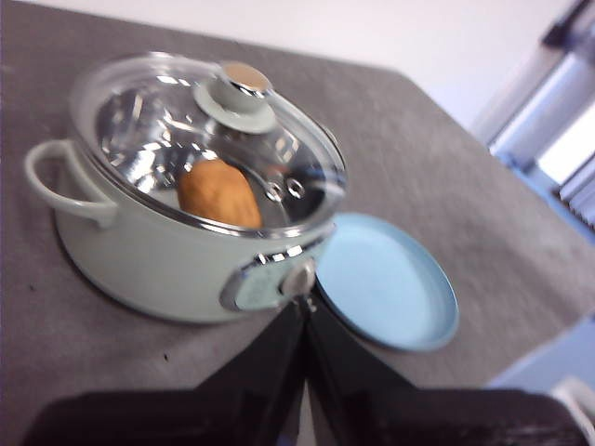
**Question:** In a left-right flipped copy of this image, is the orange-brown potato to the left or right of the gripper?
**Answer:** Right

**Question:** If I slice the image with a vertical cut through the gripper, which piece, left or right, would contain the orange-brown potato?
**Answer:** Left

